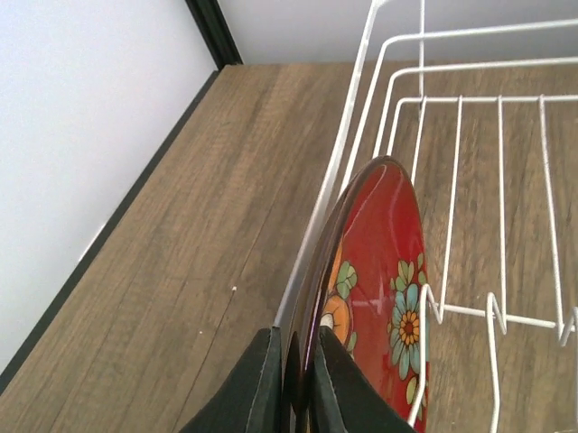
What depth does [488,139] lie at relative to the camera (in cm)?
30.4

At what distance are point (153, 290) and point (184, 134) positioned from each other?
0.204m

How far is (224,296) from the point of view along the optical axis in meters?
0.290

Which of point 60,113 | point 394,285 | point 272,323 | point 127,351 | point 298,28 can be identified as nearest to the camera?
point 394,285

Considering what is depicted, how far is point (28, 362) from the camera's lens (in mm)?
308

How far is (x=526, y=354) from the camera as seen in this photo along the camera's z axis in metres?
0.210

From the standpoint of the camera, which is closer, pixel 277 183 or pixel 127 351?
pixel 127 351

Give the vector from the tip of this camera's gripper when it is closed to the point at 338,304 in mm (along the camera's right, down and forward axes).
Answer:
(16, -3, 37)

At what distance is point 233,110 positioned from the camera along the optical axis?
0.431 meters

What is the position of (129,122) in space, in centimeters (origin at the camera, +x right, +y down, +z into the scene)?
(-19.4, -11.6, 41.8)

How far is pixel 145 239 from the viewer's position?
1.154 ft

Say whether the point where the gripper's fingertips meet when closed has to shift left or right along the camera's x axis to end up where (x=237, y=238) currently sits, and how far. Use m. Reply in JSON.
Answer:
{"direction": "left", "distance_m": 0.050}

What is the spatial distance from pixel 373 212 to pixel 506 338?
0.142m

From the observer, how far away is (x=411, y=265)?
18.1cm

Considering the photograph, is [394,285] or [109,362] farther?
[109,362]

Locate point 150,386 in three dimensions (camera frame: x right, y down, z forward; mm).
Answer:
(-107, 126, 264)

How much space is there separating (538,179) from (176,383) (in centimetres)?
31.6

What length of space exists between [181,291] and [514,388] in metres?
0.249

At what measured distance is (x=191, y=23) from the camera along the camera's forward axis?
0.485 m

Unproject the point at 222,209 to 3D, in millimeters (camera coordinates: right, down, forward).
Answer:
(-68, -10, 345)

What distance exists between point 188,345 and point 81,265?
0.186m

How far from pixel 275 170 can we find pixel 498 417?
0.858 feet

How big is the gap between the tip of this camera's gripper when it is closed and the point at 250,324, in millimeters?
184

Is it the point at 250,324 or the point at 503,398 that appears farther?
the point at 250,324

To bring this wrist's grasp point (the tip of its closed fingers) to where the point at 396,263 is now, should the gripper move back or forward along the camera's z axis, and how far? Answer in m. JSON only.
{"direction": "forward", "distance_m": 0.074}

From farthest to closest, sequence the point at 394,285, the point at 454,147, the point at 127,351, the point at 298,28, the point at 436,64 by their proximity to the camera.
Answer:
the point at 298,28 > the point at 436,64 > the point at 454,147 > the point at 127,351 > the point at 394,285

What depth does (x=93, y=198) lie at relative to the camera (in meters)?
0.390
